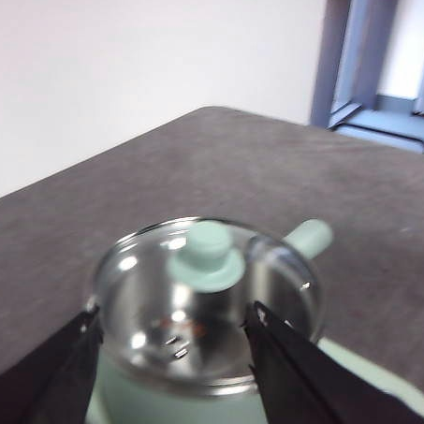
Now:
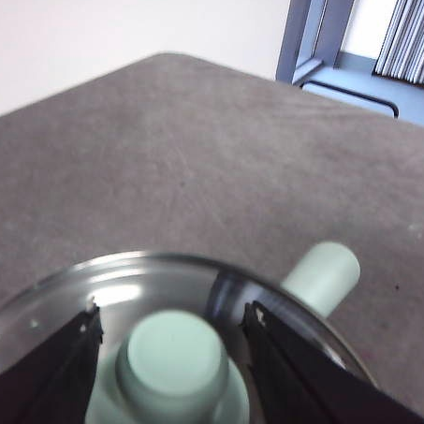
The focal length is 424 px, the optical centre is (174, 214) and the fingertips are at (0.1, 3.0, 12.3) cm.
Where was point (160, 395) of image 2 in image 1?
[202, 244]
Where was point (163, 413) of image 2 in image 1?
[204, 252]
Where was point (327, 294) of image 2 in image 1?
[308, 246]
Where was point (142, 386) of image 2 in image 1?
[194, 242]
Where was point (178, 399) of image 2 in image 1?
[210, 245]
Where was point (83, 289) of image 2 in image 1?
[163, 238]
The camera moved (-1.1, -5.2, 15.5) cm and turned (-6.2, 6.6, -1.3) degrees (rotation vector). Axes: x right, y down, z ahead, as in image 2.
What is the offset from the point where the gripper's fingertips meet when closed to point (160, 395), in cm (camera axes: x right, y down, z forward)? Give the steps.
Same point in image 1: (202, 244)
Lens distortion: small
Without the rotation = (202, 244) rotated by (6.2, -6.6, 1.3) degrees = (153, 198)
Parallax in y = 198 - 395 = -197 px
Pixels from centre = 198 - 214 = -16 px
Depth = (focal length * move down - pixels from centre * move ahead) / parallax = (424 * (-5.2) - (-16) * 15.5) / (-197) = (-2204.8 - (-248)) / (-197) = -1956.8 / (-197) = 9.9 cm
Right of the camera = (x - centre x) * depth / focal length = (160 - 174) * 9.9 / 424 = -0.3 cm
Down from the camera = (y - centre y) * depth / focal length = (395 - 214) * 9.9 / 424 = 4.2 cm
From the fingertips = (right, down, depth) - fingertips = (-0.3, 4.2, 9.9) - (0.1, 3.0, 12.3) = (-0.4, 1.2, -2.4) cm
Between the fingers? maybe
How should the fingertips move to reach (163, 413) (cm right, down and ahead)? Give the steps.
Same point in image 1: (204, 252)
Lens distortion: small
Without the rotation = (204, 252) rotated by (6.2, -6.6, 1.3) degrees = (155, 206)
Parallax in y = 206 - 413 = -207 px
Pixels from centre = 206 - 214 = -8 px
Depth = (focal length * move down - pixels from centre * move ahead) / parallax = (424 * (-5.2) - (-8) * 15.5) / (-207) = (-2204.8 - (-124)) / (-207) = -2080.8 / (-207) = 10.1 cm
Right of the camera = (x - centre x) * depth / focal length = (163 - 174) * 10.1 / 424 = -0.3 cm
Down from the camera = (y - centre y) * depth / focal length = (413 - 214) * 10.1 / 424 = 4.7 cm
From the fingertips = (right, down, depth) - fingertips = (-0.3, 4.7, 10.1) - (0.1, 3.0, 12.3) = (-0.4, 1.7, -2.2) cm
Between the fingers? maybe
